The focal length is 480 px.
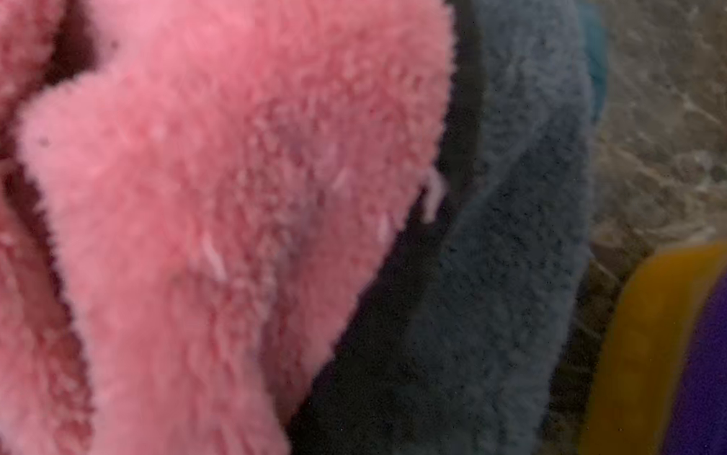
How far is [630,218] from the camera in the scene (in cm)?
16.5

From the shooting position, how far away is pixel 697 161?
0.559 feet

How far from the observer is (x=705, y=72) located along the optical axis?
0.562 feet

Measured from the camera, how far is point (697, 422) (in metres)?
0.129

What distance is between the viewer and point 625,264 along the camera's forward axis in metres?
0.164

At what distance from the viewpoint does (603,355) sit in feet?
0.522

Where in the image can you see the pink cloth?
(163, 102)

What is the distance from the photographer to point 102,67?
0.168 ft

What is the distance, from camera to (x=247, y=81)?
0.052m
